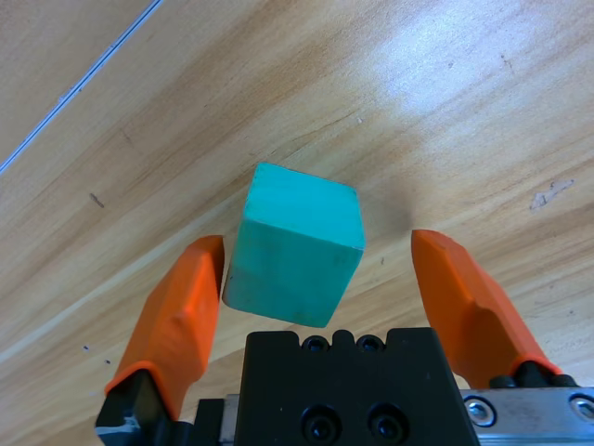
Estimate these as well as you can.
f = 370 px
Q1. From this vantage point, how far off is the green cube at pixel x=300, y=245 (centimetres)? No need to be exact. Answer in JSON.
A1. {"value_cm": 11}

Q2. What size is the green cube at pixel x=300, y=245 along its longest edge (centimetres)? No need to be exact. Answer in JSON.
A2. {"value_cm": 5}

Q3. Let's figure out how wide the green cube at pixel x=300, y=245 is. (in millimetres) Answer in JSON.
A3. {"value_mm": 39}

